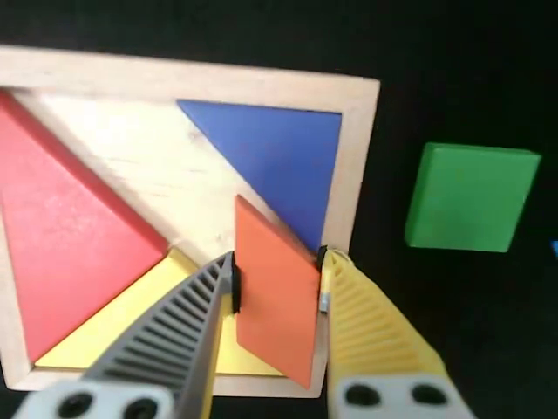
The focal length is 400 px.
Which is further off, the spot at pixel (467, 200) or the spot at pixel (476, 369)? spot at pixel (476, 369)
Find the depth of the spot at pixel (255, 21). I need it in millimetres. Roughly is fine. Leave out the unit. 110
Could you estimate how far the spot at pixel (479, 203) is from the camera? I need it in millimetres. Roughly is fine. Leave out the unit. 126
What's the range from the camera to the spot at pixel (324, 230)? I need it in millimetres. Roughly is fine. Leave out the unit. 130
